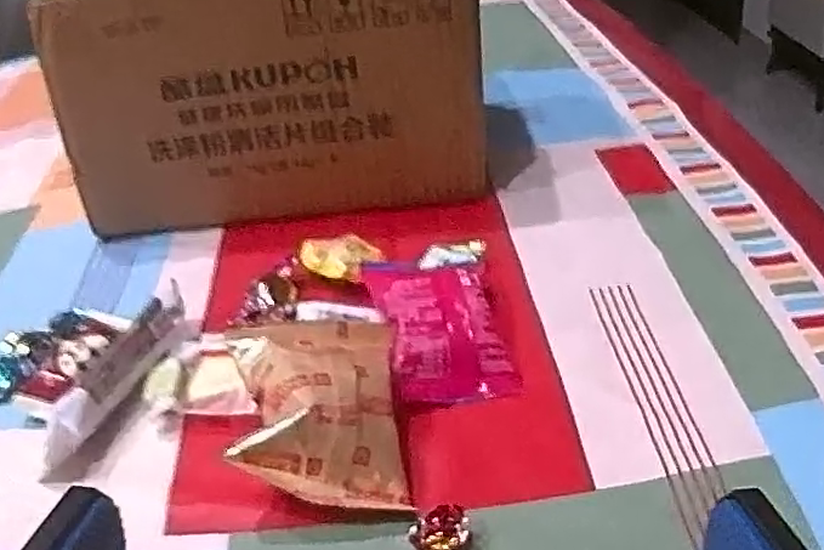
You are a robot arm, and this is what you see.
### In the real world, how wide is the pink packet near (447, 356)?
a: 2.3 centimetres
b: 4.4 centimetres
b

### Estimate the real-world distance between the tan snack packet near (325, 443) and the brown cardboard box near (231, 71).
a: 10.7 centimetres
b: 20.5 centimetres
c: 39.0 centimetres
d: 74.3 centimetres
b

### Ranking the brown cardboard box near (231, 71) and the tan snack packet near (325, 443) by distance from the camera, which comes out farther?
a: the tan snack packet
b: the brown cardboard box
b

